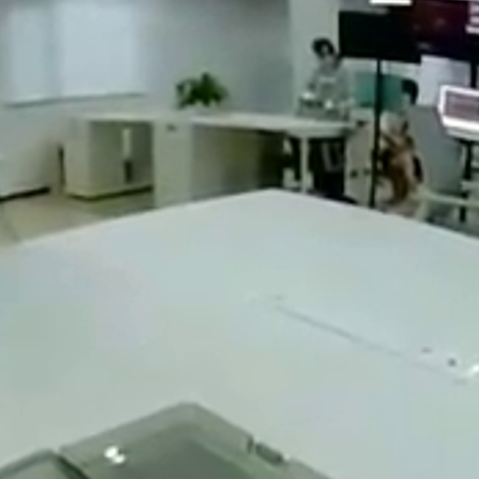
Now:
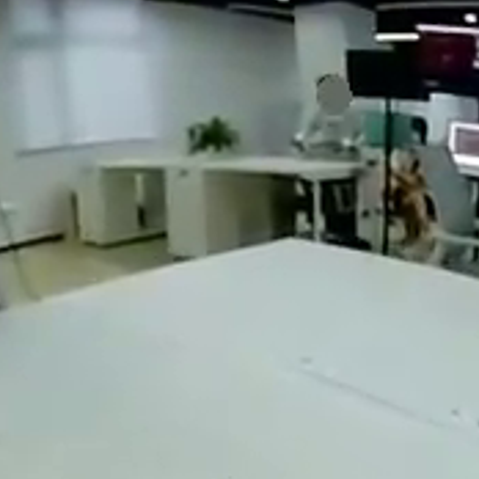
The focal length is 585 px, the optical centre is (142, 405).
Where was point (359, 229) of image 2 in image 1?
[346, 188]
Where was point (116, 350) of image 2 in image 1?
[94, 287]
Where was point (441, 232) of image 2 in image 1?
[428, 192]
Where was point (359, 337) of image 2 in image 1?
[334, 279]
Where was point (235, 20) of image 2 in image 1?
out of view
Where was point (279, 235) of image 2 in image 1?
[263, 187]
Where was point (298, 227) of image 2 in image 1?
[285, 182]
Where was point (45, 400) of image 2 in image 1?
[22, 331]
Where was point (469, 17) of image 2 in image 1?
out of view
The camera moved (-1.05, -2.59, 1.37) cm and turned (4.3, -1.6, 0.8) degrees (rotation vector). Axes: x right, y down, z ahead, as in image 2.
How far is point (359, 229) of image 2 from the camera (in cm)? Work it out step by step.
In image 1: (346, 188)
Lens distortion: too large to triangulate
Depth by eye ≈ 416.3 cm
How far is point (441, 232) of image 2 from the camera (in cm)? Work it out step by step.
In image 1: (428, 192)
Lens distortion: too large to triangulate
Depth by eye ≈ 186.7 cm
